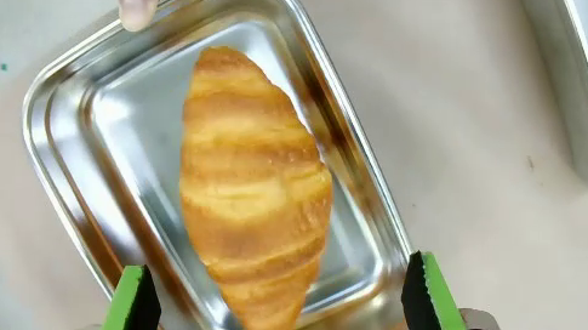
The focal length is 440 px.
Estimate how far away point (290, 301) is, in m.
0.20
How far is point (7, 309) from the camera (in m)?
1.26
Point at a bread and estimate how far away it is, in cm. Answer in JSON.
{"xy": [255, 192], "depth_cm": 17.9}
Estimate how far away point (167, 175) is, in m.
0.22
